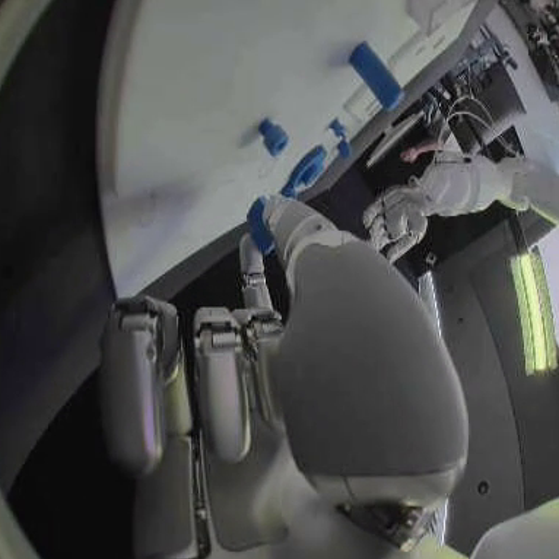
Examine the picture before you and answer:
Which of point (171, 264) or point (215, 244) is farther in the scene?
point (215, 244)

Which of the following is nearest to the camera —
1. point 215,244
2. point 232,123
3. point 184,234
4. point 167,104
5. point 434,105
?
point 167,104

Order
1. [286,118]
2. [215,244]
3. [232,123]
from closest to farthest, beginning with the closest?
[232,123] < [286,118] < [215,244]

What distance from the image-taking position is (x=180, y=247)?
161mm

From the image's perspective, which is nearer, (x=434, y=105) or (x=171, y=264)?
(x=171, y=264)

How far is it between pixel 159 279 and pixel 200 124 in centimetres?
14.6

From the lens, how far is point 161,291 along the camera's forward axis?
0.660 ft

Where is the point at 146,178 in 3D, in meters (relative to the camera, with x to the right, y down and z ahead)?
(-0.053, -0.032, 0.064)

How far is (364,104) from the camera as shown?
0.606 feet

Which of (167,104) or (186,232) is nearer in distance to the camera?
(167,104)

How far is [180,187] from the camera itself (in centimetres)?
9.7

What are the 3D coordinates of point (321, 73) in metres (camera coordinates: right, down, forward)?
(0.022, -0.099, 0.091)

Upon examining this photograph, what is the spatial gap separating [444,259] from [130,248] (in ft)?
9.006

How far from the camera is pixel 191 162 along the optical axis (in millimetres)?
80

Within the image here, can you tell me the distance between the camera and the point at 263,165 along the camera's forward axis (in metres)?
0.168

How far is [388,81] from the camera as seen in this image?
7.9cm

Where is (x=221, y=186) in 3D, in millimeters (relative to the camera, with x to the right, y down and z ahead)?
(-44, -56, 139)

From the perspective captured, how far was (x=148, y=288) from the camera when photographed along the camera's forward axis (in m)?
0.162

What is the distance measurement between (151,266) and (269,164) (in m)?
0.126

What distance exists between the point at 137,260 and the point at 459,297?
2361 millimetres

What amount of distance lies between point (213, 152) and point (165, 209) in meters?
0.041

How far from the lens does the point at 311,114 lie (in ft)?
0.468

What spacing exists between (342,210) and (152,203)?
1.639 metres
